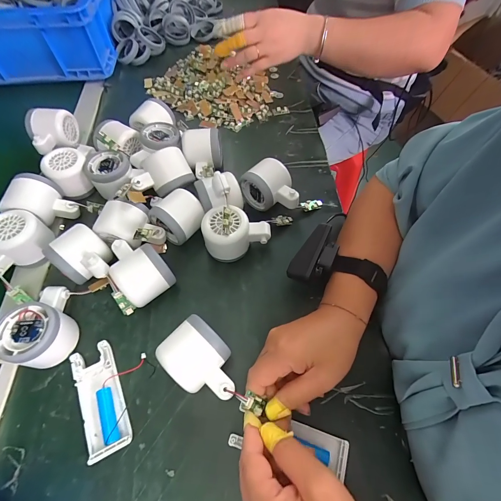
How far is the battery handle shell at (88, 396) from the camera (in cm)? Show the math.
Edges: (98, 342), (117, 451)
Real span ≈ 11.2 cm
Apparent span = √((117 − 98)² + (451 − 342)²) = 111 px
Focal length ≈ 280 px
Distance = focal length × real span ÷ apparent span = 280 × 11.2 ÷ 111 = 28.3 cm
